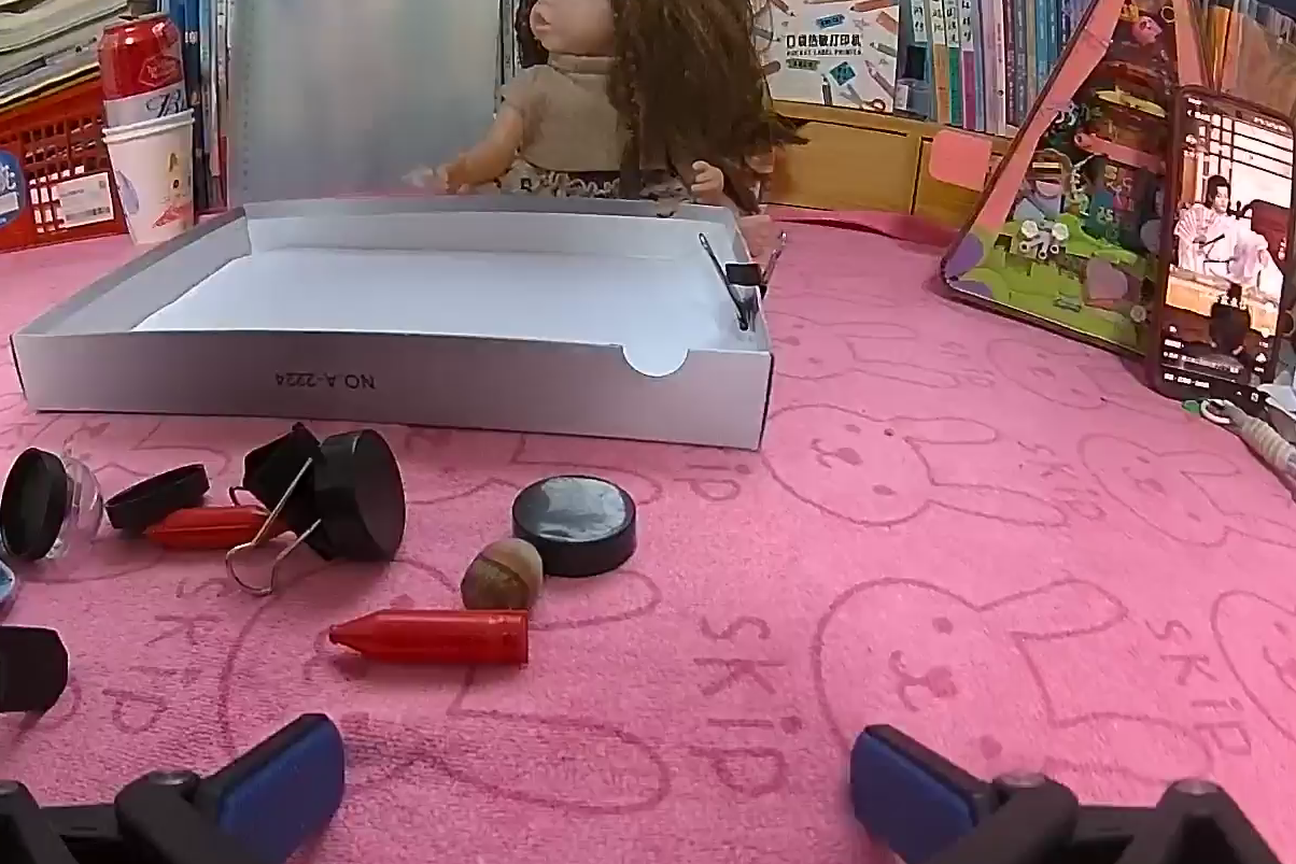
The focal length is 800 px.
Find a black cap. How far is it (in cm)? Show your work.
Location: (580, 521)
Opposite edges: (512, 525), (635, 525)
Size in the image = 635 - 512 = 123 px
True size ≈ 3.2 cm
Depth = focal length · true size / size in the image = 800 · 3.2 / 123 = 20.8 cm
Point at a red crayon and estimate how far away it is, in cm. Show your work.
Location: (425, 637)
Opposite edges: (329, 635), (526, 637)
Size in the image = √((526 - 329)² + (637 - 635)²) = 197 px
True size ≈ 4.6 cm
Depth = focal length · true size / size in the image = 800 · 4.6 / 197 = 18.7 cm
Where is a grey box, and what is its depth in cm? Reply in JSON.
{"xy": [580, 317], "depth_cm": 35.5}
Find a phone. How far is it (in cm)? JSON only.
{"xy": [1220, 312], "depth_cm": 31.6}
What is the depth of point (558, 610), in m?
0.199
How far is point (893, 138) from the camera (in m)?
0.532
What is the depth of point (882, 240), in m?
0.535
